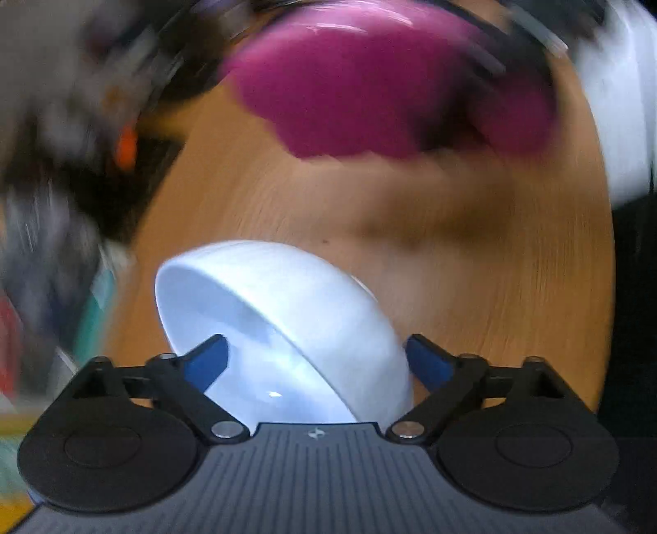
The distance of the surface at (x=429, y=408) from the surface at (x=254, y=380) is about 4.7 in.
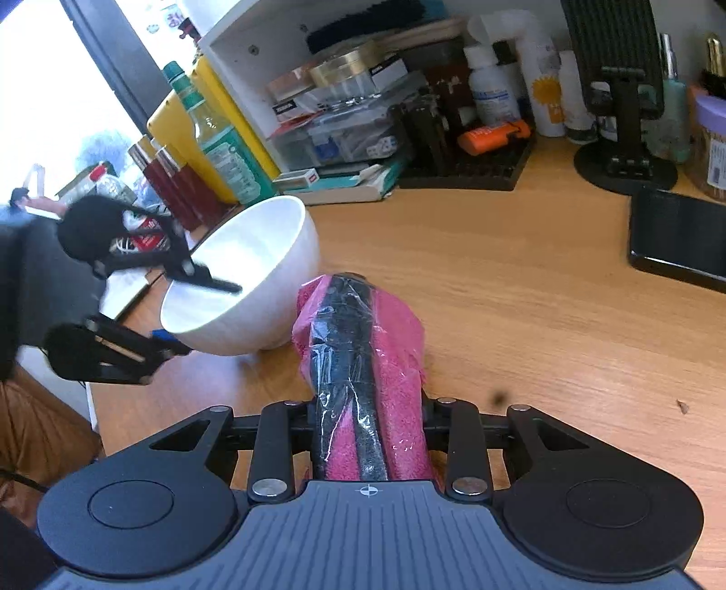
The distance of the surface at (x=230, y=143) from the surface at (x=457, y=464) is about 14.7 in.
